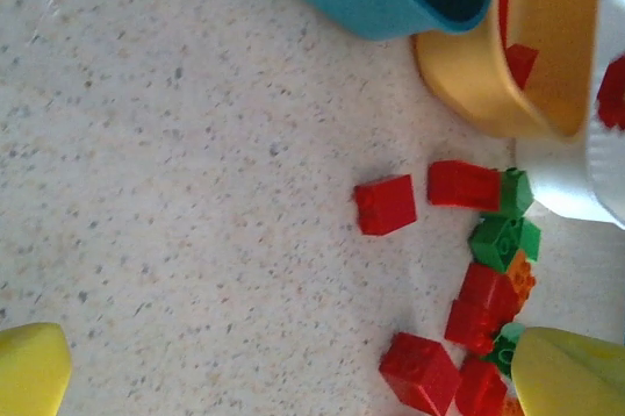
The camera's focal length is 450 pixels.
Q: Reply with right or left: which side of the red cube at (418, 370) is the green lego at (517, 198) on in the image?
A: right
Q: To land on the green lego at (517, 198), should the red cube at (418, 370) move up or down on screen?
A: up
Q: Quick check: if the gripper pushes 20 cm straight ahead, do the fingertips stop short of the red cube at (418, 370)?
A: no
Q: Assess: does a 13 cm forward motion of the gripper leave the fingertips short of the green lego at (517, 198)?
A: yes
